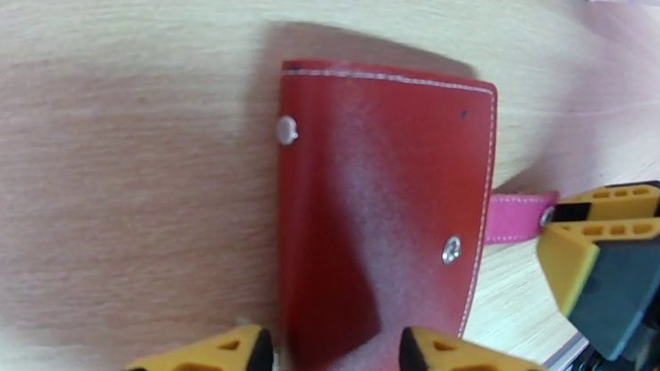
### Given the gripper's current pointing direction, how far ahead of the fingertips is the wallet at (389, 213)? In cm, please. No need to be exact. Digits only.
2

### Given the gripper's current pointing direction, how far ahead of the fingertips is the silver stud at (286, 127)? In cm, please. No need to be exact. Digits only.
2

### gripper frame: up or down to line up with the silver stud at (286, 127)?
up

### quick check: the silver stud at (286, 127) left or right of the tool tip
left

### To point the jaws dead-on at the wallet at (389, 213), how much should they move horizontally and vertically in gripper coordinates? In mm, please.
right 13 and up 27

